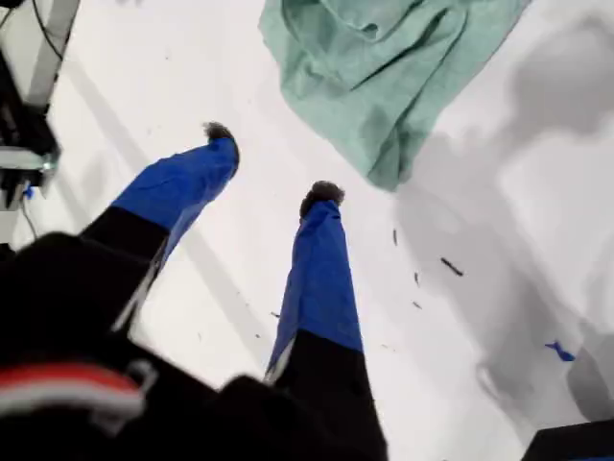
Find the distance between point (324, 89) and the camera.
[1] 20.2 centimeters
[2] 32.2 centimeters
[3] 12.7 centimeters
2
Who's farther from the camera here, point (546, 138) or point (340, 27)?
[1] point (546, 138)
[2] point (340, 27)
2
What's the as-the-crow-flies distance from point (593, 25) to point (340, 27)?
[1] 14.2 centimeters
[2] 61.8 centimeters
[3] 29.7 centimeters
1
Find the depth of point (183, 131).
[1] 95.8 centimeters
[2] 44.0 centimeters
2
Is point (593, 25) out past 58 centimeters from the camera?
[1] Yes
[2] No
2
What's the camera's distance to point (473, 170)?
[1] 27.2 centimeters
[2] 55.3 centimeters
1
